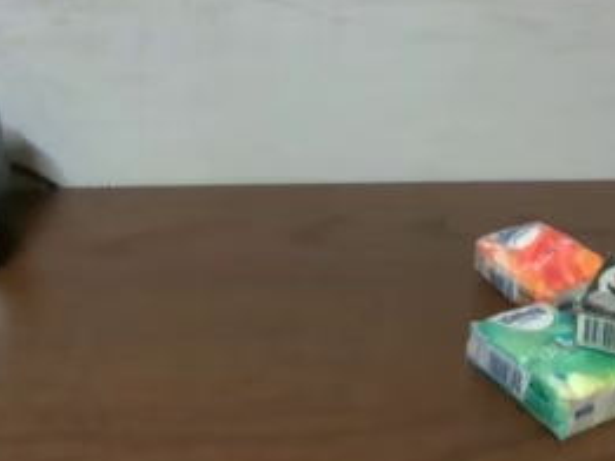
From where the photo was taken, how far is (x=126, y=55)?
0.564m

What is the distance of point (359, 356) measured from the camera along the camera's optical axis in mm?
411

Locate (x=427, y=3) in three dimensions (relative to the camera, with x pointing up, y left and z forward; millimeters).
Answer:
(158, -85, 545)

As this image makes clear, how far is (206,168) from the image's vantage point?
0.608 metres

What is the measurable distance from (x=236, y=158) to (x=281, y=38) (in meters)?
0.100

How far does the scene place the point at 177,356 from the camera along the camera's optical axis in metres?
0.415

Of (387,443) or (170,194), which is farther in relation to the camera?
(170,194)

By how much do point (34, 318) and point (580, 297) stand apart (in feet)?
1.005

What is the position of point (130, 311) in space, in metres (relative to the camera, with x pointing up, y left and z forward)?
(-0.049, 0.104, 0.459)

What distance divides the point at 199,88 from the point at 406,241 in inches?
7.47

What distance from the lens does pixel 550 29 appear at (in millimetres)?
558

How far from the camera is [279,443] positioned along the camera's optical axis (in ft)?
1.151

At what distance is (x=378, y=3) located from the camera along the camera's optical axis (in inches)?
21.42

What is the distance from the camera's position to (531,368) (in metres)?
0.356

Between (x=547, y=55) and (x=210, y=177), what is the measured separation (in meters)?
0.272

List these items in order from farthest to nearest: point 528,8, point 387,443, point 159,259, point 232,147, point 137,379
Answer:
point 232,147 → point 528,8 → point 159,259 → point 137,379 → point 387,443

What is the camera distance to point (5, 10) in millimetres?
549

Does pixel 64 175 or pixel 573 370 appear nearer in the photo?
pixel 573 370

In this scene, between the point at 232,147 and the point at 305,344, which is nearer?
the point at 305,344

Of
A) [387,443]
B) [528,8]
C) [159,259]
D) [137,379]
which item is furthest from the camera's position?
[528,8]

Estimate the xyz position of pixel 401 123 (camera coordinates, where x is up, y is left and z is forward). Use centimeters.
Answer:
(8.1, -7.3, 59.0)

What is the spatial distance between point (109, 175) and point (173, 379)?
257 millimetres

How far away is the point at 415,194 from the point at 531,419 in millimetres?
273
